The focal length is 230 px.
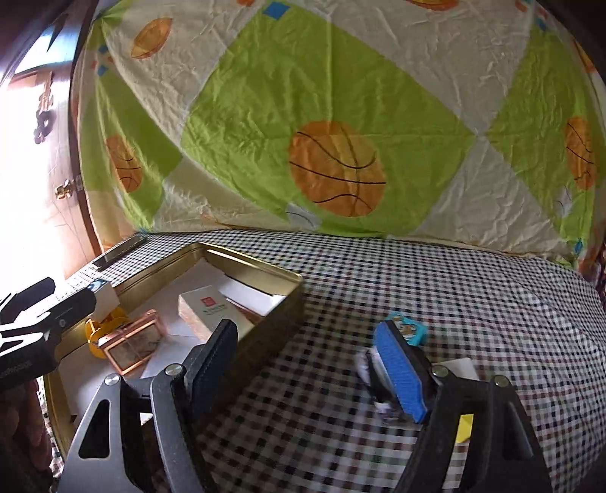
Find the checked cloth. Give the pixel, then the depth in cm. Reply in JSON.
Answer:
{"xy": [455, 296], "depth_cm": 26.1}

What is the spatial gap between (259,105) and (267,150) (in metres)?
0.081

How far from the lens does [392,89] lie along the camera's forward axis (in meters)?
0.258

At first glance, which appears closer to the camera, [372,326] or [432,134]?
[372,326]

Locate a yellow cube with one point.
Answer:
[464, 427]

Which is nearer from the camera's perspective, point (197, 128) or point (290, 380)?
point (290, 380)

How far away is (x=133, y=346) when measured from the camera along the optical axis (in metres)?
0.167

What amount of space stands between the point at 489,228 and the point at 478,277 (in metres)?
0.110

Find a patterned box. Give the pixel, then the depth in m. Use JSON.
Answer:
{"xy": [208, 307], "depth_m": 0.196}

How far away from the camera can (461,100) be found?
0.762 ft

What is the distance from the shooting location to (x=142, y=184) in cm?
43.5

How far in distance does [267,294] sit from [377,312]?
13.2 centimetres

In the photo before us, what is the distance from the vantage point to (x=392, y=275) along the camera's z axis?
0.312 m

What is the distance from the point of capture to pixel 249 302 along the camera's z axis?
267 mm

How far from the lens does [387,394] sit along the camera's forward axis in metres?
0.129

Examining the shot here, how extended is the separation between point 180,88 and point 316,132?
289 millimetres

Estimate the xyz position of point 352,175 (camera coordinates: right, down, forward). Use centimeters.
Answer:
(7.2, -13.3, 34.1)

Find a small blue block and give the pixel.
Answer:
(409, 332)

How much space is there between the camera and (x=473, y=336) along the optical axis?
19.7cm

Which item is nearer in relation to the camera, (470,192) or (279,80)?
(279,80)

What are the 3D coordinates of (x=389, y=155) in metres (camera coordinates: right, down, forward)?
(0.127, -0.160, 0.311)
